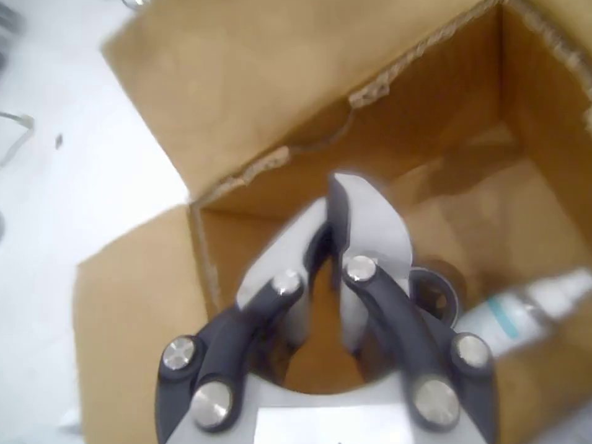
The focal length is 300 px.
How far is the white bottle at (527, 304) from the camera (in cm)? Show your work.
True span: about 3.7 cm
Endpoints: (520, 287), (541, 338)
Span in the image = sqrt((541 - 520)^2 + (338 - 287)^2) = 55 px
Distance from the camera = focal length * true span / span in the image = 300 * 3.7 / 55 = 20.2 cm
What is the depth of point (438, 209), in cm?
27.9
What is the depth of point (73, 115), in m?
2.35
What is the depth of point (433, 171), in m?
0.29
